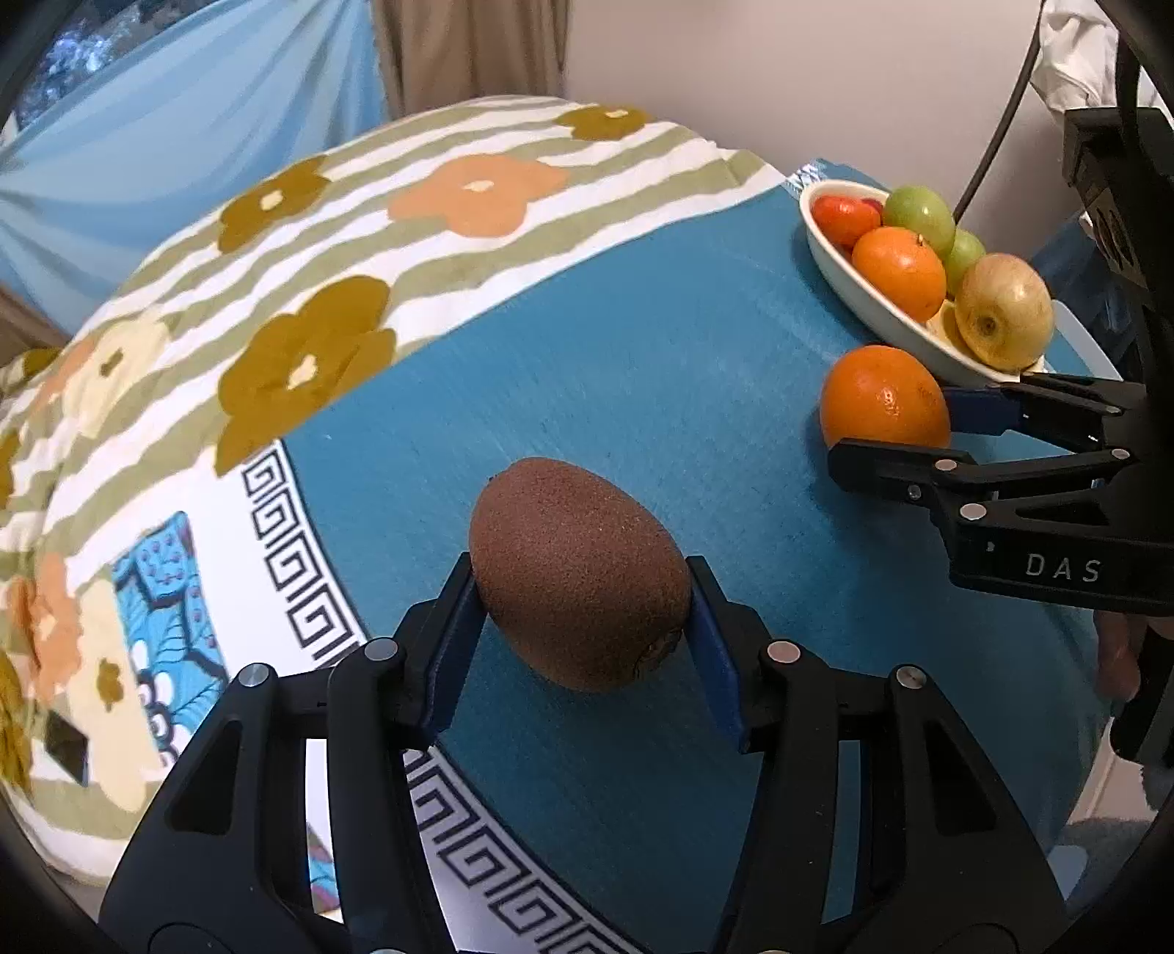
Suppose the orange at <878, 392> and a cup placed at the exact middle of the image trade positions. Which way does the cup travel, left or right?
Right.

Which edge of the photo, left or right, is the bowl at <935, 343> nearer to?
Right.

Does the right side of the frame lie nearer to the bowl at <935, 343> than the left side does?
Yes.

In photo terms, if a rope tied to the orange at <878, 392> is pulled rightwards, does the orange at <878, 392> move toward the centre or away from the centre?
Away from the centre.

